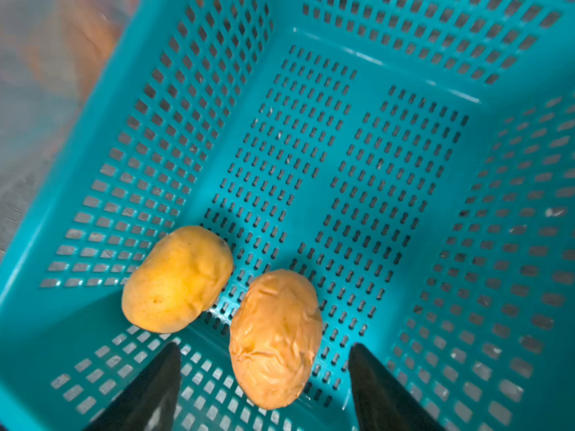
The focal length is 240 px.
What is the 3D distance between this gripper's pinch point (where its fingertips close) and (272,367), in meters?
0.070

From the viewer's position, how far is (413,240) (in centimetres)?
20.5

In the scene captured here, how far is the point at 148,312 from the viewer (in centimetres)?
15.9

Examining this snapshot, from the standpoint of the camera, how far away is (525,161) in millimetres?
166

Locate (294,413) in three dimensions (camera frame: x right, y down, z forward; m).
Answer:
(0.005, 0.146, 0.191)

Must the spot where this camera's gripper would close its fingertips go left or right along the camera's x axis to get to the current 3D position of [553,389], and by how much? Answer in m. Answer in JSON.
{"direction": "right", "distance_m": 0.116}

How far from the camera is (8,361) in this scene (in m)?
0.122

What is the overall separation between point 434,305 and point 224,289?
0.165m

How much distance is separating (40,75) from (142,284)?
0.284m

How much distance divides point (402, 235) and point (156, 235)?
0.206m

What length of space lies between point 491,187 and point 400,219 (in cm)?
6.0

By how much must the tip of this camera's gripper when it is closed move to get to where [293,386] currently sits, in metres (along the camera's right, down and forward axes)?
(0.011, 0.053, 0.062)

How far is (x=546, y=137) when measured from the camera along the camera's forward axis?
16.2 centimetres

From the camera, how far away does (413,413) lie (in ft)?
0.208

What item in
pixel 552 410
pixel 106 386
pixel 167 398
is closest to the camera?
pixel 167 398

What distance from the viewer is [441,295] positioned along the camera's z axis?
178mm

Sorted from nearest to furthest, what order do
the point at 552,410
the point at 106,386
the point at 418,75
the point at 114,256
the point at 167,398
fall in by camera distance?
the point at 167,398 → the point at 552,410 → the point at 106,386 → the point at 114,256 → the point at 418,75

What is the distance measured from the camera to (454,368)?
14.7 centimetres

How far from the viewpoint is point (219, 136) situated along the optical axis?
8.44 inches

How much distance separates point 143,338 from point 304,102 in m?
0.231

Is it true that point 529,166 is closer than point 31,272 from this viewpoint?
No

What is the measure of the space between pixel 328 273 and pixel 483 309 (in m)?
0.098

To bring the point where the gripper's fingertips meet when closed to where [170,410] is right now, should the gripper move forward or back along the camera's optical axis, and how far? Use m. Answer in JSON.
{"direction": "back", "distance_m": 0.027}

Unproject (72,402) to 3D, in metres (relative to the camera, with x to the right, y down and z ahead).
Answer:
(-0.125, 0.101, 0.129)

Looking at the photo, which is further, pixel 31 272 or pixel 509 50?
pixel 509 50

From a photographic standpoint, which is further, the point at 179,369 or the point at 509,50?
the point at 509,50

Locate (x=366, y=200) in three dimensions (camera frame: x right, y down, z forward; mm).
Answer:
(65, -12, 211)
